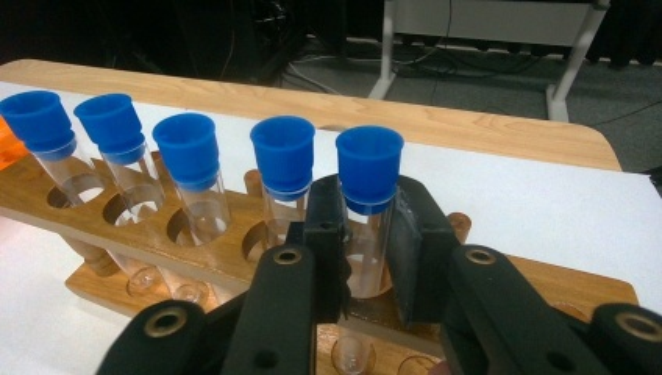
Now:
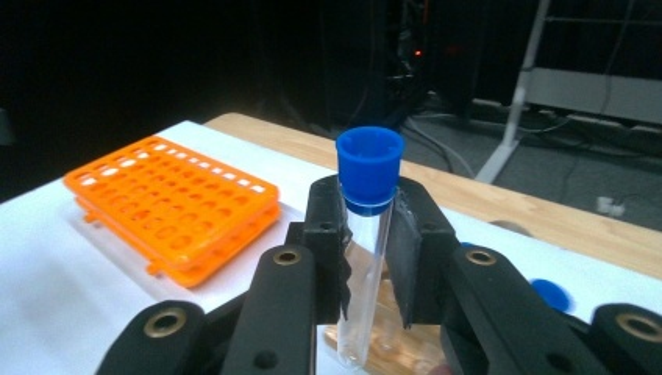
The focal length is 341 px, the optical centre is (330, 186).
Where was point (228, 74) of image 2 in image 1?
[55, 28]
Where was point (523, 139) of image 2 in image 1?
[399, 72]
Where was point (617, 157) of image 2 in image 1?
[477, 77]
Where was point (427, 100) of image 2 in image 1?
[306, 44]
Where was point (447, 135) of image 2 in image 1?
[329, 76]
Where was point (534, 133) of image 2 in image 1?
[408, 64]
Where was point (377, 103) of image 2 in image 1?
[249, 49]
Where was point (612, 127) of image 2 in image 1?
[472, 52]
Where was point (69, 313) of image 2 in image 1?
out of view
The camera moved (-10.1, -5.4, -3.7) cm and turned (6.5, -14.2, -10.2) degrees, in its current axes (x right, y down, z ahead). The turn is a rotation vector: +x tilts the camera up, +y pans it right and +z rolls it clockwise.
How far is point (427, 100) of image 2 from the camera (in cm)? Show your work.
Match in image 1: (306, 44)
Lens distortion: small
Corrected for the turn = (306, 44) rotated by (-6.5, 14.2, 10.2) degrees = (412, 90)
Disparity in x = 412 - 427 = -15 px
Pixels from centre = 412 - 330 = 82 px
Depth = (focal length * move right - pixels from centre * move ahead) / disparity = (341 * (-10.1) - 82 * (-3.7)) / (-15) = (-3444.1 - (-303.4)) / (-15) = -3140.7 / (-15) = 209.4 cm
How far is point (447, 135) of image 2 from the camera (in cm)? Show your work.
Match in image 1: (329, 76)
Lens distortion: small
Corrected for the turn = (329, 76) rotated by (-6.5, 14.2, 10.2) degrees = (430, 123)
Disparity in x = 430 - 447 = -17 px
Pixels from centre = 430 - 330 = 100 px
Depth = (focal length * move right - pixels from centre * move ahead) / disparity = (341 * (-10.1) - 100 * (-3.7)) / (-17) = (-3444.1 - (-370)) / (-17) = -3074.1 / (-17) = 180.8 cm
